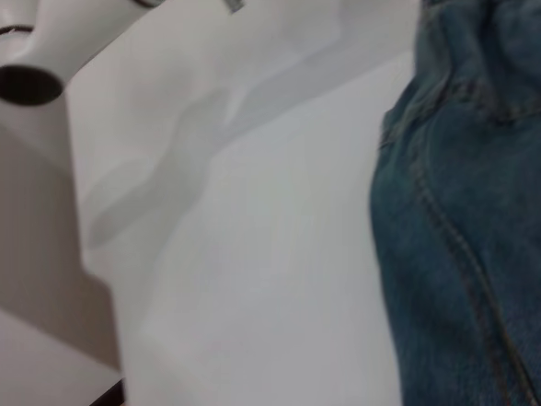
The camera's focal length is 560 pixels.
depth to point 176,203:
44 cm
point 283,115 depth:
43 cm
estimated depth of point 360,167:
35 cm
